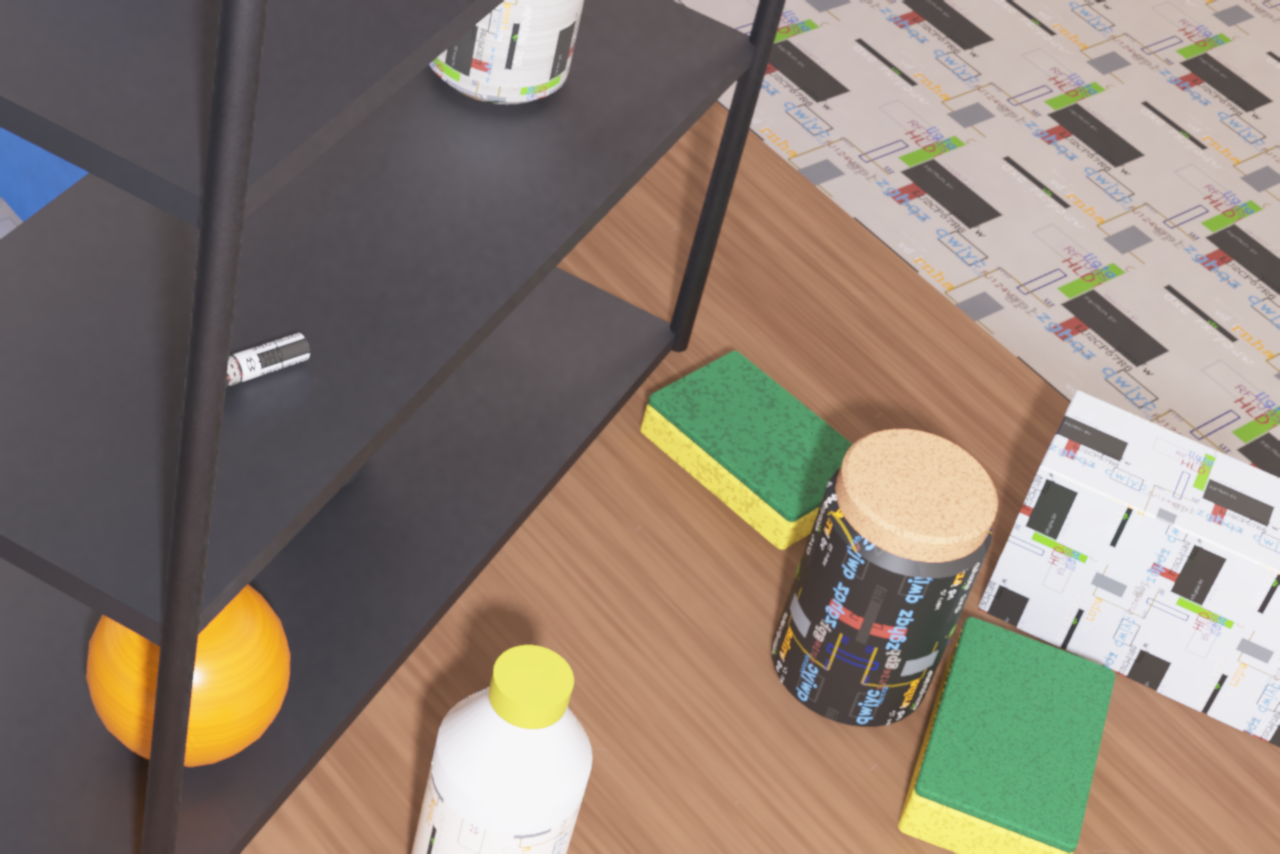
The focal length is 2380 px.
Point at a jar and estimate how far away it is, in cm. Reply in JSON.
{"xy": [884, 577], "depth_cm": 101.4}
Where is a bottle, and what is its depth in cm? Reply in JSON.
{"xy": [508, 764], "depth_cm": 88.6}
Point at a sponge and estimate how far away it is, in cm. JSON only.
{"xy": [1008, 747], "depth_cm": 105.1}
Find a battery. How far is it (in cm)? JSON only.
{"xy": [267, 358], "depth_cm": 88.6}
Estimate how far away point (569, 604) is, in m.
1.10
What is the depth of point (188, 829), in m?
0.96
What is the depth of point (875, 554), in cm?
101.2
